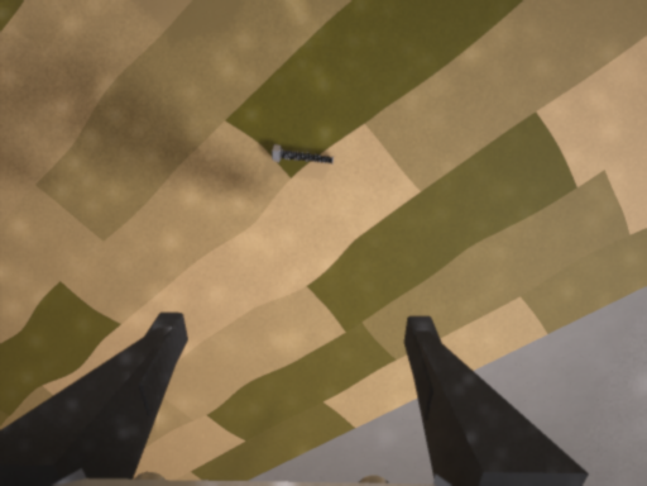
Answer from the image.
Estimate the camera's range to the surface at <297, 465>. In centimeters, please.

Around 127.5cm

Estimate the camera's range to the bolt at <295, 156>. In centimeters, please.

Around 15.1cm

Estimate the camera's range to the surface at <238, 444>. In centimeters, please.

Around 24.7cm

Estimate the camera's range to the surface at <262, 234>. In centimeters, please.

Around 17.4cm

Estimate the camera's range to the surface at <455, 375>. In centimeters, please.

Around 8.8cm

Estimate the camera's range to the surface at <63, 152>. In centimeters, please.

Around 16.0cm

